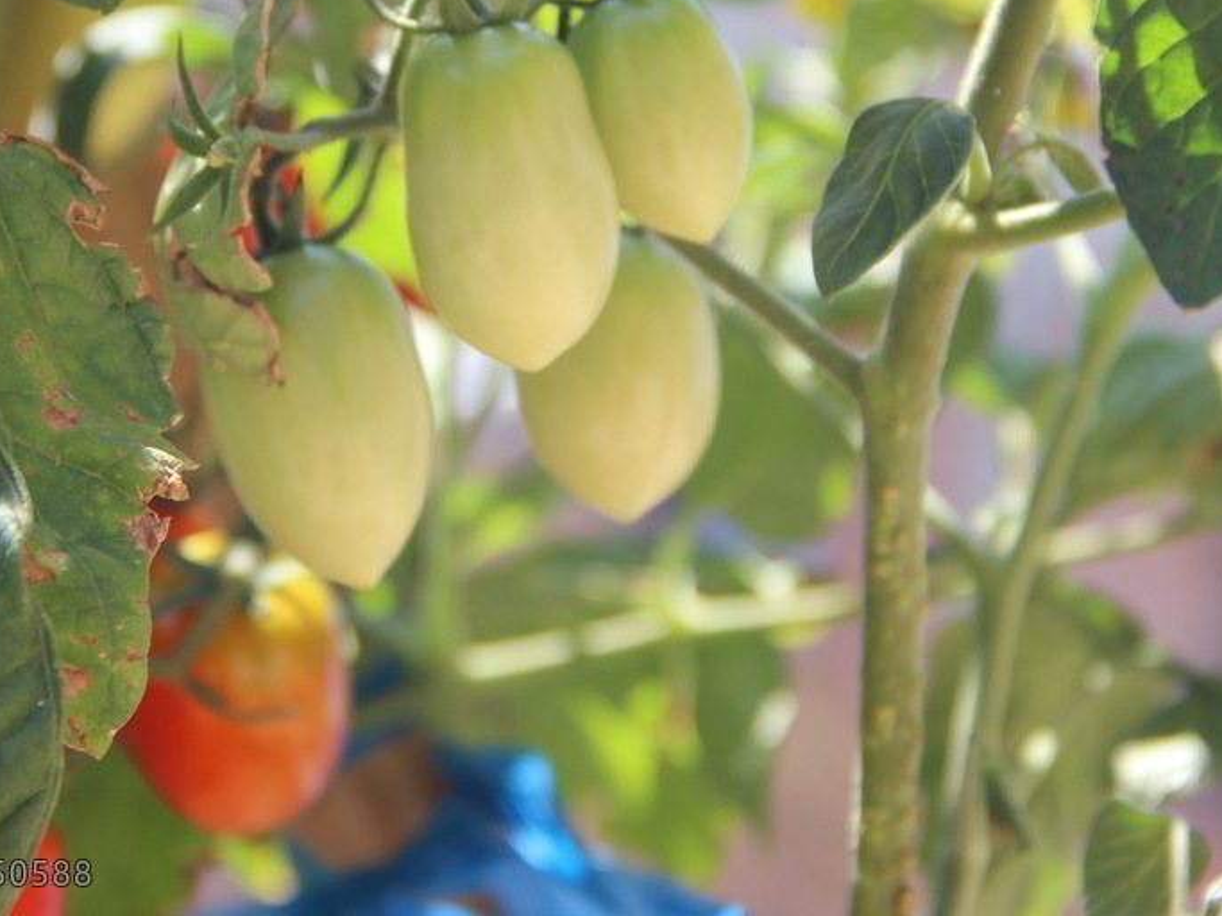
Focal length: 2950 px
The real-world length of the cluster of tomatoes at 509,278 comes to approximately 8 cm.
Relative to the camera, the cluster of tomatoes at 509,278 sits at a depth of 35 cm.
